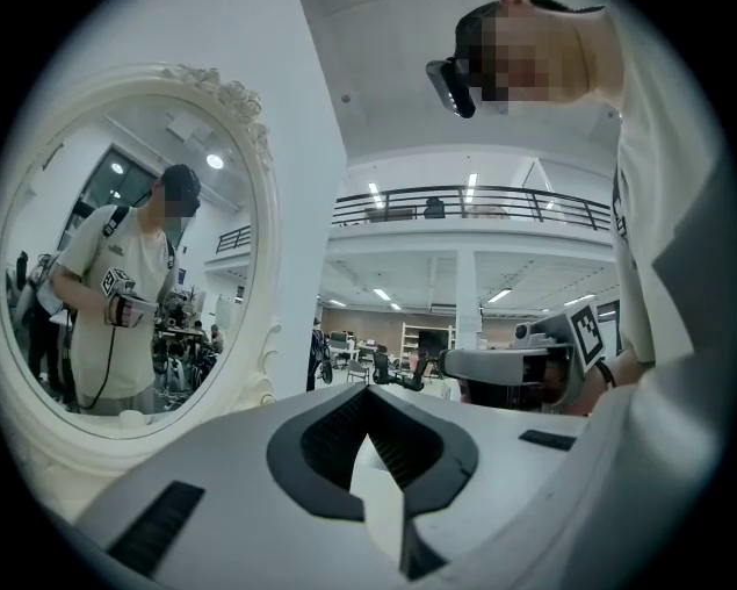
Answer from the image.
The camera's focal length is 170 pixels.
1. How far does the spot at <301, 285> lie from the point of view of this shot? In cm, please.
approx. 51.0 centimeters
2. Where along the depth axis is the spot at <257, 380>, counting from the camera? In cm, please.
approx. 32.0 centimeters
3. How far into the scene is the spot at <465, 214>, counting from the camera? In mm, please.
approx. 2526 millimeters
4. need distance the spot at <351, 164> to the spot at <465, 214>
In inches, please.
approx. 117.5 inches
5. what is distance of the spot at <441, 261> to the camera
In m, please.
approx. 2.941 meters
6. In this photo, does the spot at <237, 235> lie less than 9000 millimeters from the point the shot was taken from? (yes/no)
yes
